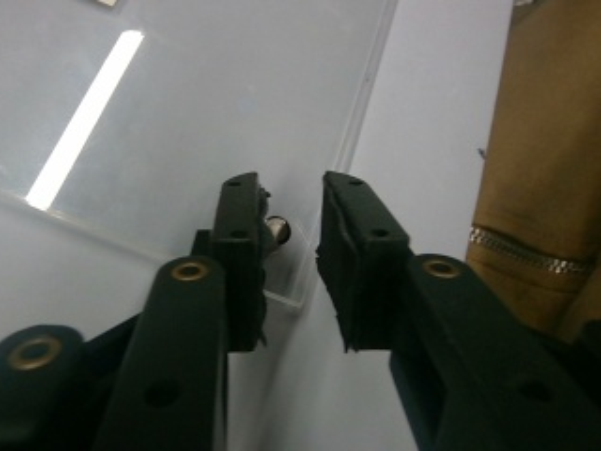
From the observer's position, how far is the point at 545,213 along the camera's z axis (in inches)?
7.12

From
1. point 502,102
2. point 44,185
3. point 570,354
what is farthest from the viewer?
point 502,102

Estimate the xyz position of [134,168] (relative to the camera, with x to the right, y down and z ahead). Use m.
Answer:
(-0.050, -0.017, 0.119)

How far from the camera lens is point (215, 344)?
56 millimetres

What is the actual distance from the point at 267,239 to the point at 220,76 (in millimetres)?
63

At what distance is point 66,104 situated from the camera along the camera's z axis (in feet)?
0.388

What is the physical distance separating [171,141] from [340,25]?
0.251 ft

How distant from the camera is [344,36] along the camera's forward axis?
0.149 m

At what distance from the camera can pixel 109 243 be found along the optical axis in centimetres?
10.6

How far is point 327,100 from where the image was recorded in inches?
5.51

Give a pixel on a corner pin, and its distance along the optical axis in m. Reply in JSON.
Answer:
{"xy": [277, 228], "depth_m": 0.112}

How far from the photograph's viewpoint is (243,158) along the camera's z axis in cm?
12.8

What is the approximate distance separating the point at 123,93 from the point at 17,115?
0.031 metres

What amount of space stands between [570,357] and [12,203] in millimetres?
132

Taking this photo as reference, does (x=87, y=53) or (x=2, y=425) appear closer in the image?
(x=2, y=425)

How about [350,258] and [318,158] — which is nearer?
[350,258]

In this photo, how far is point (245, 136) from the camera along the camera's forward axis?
0.130 meters

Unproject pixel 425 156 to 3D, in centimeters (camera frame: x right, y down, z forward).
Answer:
(4.2, -2.3, 14.2)
